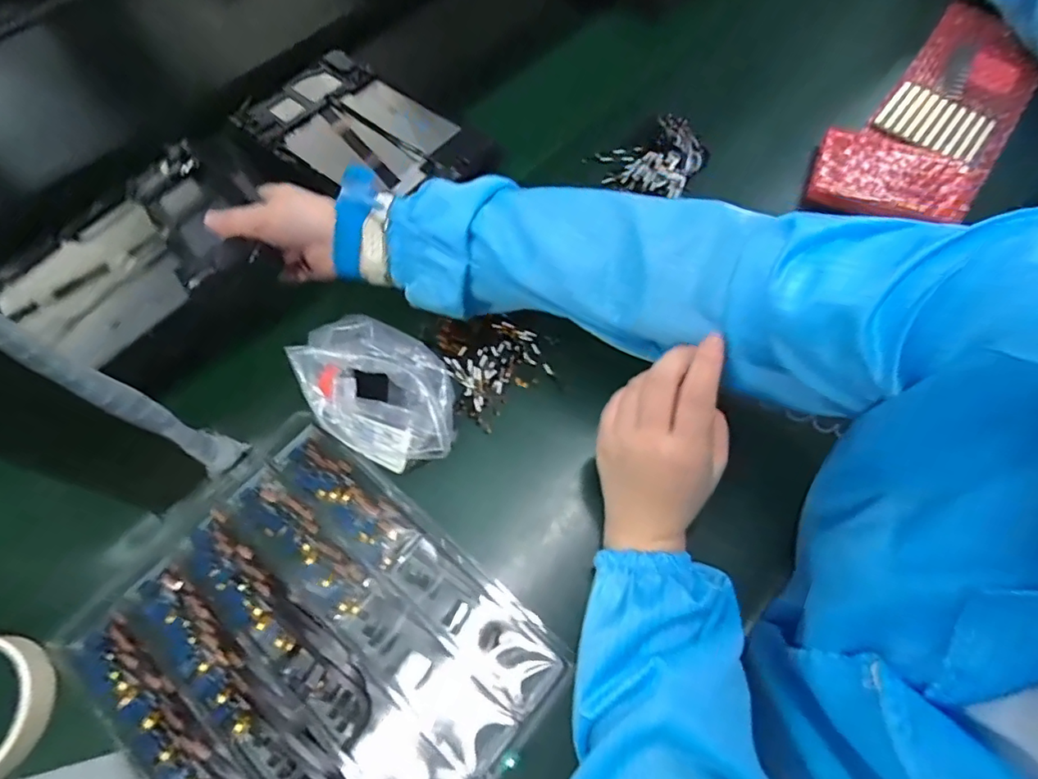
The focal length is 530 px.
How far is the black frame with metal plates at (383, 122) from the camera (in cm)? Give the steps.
Endpoints: (231, 117), (500, 156)
Physical size ~ 27.5 cm
Size in the image = sqrt((500 - 231)**2 + (156 - 117)**2) = 272 px
Depth = focal length * physical size / size in the image = 530 * 27.5 / 272 = 53.6 cm
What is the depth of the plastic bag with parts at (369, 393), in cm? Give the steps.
Endpoints: (343, 317), (415, 464)
Physical size ~ 12.0 cm
Size in the image = sqrt((415 - 343)**2 + (464 - 317)**2) = 164 px
Depth = focal length * physical size / size in the image = 530 * 12.0 / 164 = 38.8 cm
